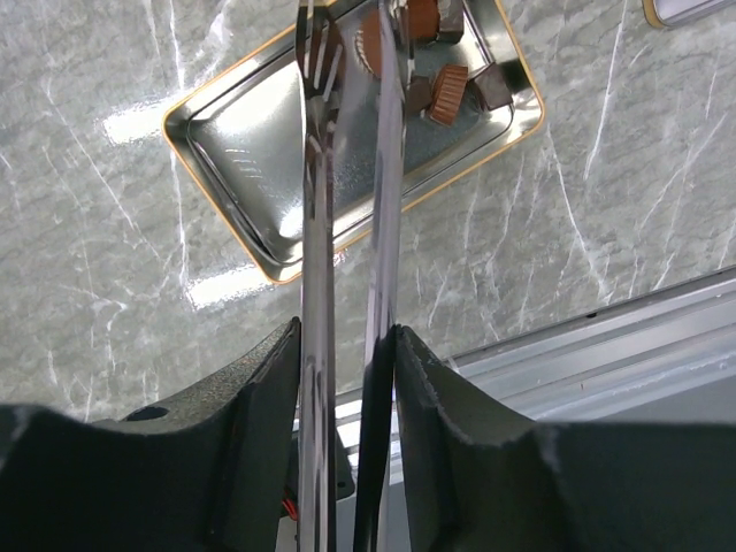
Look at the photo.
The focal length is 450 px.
farther from lens, the surface at (71, 488) or the surface at (552, 322) = the surface at (552, 322)
Euclidean distance the surface at (552, 322) to the surface at (268, 100) = 26.3 centimetres
the surface at (220, 194) depth value = 29.5 centimetres
the surface at (580, 351) distance from lens = 36.1 centimetres
depth to the surface at (252, 286) = 32.1 centimetres
